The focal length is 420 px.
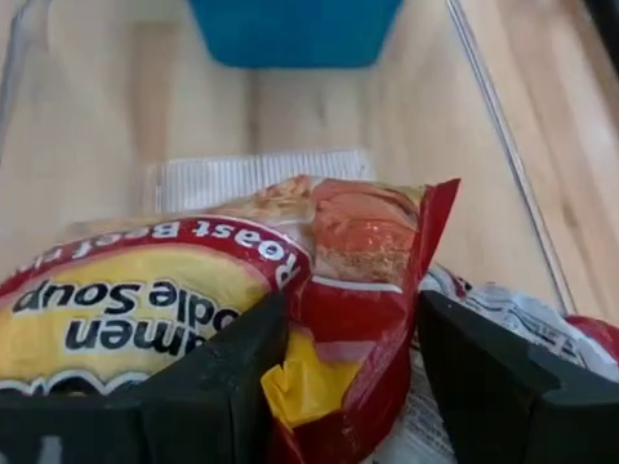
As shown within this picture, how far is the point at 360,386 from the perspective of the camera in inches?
3.45

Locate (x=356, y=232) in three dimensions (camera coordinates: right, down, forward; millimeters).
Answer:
(12, 0, 107)

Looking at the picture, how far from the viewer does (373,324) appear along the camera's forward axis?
93 mm

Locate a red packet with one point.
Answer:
[231, 309]

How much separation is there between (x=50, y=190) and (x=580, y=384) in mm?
258

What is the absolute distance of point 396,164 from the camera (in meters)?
0.245

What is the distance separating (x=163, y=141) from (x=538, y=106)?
0.777 ft

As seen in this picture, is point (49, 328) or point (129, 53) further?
point (129, 53)

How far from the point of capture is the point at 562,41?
0.287 m

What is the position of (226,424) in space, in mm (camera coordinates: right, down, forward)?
(-11, 26, 57)

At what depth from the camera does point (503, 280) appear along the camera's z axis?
0.219 m

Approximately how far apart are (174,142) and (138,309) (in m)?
0.179

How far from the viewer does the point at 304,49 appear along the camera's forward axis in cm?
25.0

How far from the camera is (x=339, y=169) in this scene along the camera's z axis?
243mm

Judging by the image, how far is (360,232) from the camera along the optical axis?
10.7cm

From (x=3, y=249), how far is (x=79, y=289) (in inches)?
6.63

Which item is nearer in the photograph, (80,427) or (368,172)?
(80,427)

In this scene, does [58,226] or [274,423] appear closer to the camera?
[274,423]
